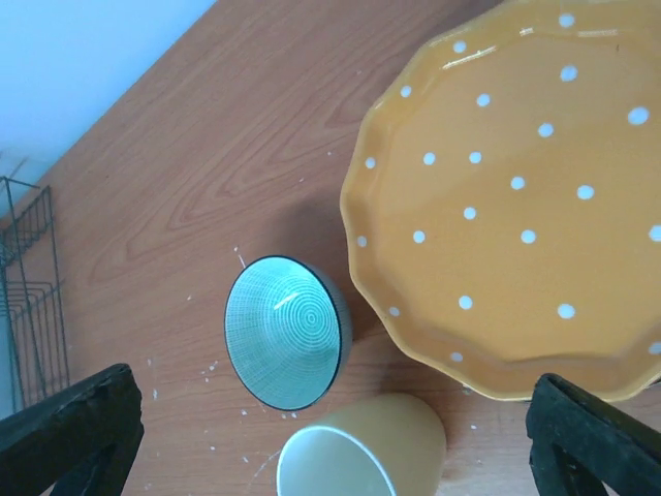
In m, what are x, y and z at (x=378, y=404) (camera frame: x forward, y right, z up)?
(0.261, 0.031, -0.102)

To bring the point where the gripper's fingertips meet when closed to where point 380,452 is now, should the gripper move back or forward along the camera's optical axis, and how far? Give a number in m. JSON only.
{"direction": "forward", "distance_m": 0.110}

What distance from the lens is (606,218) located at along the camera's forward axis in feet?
0.603

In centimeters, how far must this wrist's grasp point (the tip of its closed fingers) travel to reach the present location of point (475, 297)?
14.5

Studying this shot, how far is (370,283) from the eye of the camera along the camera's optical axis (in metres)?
0.246

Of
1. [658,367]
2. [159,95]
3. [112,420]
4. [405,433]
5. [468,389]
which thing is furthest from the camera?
[159,95]

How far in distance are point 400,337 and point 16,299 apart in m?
0.781

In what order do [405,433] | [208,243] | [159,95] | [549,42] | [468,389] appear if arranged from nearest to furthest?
1. [549,42]
2. [405,433]
3. [468,389]
4. [208,243]
5. [159,95]

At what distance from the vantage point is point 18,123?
0.533 m

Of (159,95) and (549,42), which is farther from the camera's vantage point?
(159,95)

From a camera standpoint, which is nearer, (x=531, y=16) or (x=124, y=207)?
(x=531, y=16)

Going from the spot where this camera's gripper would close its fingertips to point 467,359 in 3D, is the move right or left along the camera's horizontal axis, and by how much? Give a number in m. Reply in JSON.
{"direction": "right", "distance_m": 0.072}

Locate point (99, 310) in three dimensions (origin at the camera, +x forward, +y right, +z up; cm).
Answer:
(55.4, -31.8, -8.9)

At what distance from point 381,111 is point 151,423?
1.495 ft

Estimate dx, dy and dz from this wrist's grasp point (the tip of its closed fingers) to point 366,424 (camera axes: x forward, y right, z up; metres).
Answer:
(0.128, 0.019, -0.066)

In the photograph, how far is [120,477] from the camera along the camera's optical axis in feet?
0.291

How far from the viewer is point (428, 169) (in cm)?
23.6

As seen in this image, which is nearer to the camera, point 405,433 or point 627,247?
point 627,247

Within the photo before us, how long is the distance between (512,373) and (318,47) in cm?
29.7

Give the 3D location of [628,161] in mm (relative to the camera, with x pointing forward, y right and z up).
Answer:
(180, 134, 38)

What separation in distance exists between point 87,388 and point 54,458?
0.013 m

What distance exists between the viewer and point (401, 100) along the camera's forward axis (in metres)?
0.239

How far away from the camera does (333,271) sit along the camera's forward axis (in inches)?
13.37

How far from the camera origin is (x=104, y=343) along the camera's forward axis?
1.793 ft

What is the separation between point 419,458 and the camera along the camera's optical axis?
230mm

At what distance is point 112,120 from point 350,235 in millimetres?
451

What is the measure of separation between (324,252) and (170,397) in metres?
0.274
